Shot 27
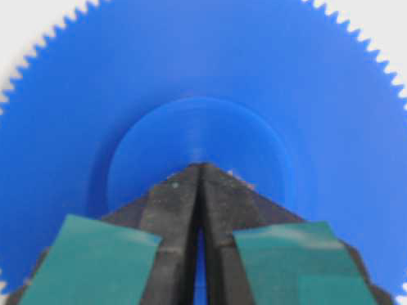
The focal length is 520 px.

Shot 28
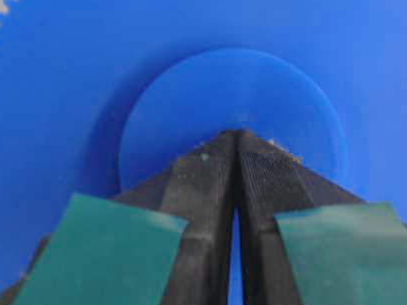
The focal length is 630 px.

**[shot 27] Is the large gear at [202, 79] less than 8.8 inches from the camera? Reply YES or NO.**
YES

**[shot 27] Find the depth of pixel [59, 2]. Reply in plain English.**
About 5.7 inches.

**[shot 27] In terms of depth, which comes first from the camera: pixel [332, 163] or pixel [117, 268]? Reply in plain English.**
Pixel [117, 268] is in front.

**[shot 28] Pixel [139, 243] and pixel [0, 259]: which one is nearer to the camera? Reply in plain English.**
pixel [139, 243]

